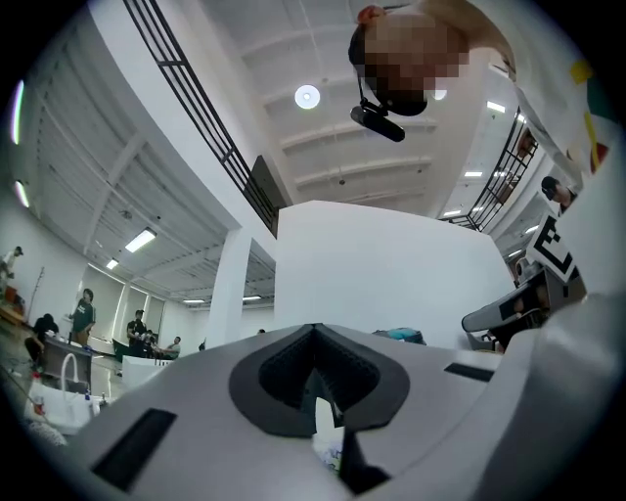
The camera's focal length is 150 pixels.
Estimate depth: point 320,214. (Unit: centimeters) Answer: 284.8 centimeters
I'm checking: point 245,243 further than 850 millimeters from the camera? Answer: yes
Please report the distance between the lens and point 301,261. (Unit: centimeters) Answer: 242.5 centimeters
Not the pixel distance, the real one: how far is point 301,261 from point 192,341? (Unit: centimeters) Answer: 612.0 centimeters
